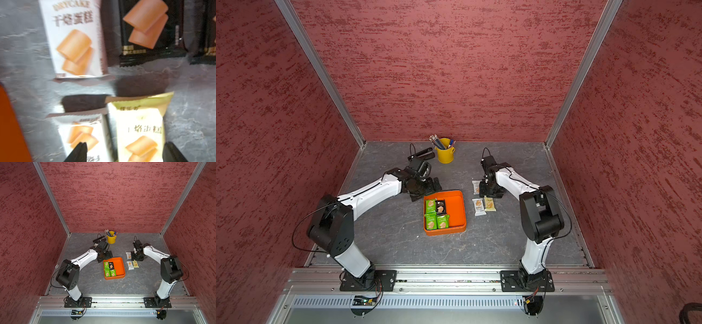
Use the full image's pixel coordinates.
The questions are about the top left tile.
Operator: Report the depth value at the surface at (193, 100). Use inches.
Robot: Roughly 4.8 inches from the viewpoint.
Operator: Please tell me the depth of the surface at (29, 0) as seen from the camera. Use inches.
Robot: Close to 4.8 inches.
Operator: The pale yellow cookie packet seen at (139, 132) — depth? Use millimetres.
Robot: Looks like 126 millimetres.
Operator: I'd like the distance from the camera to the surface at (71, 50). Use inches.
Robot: About 4.4 inches.
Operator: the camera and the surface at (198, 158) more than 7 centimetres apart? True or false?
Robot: true
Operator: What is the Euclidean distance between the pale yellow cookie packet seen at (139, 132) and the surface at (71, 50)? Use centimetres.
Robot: That's roughly 8.6 centimetres.
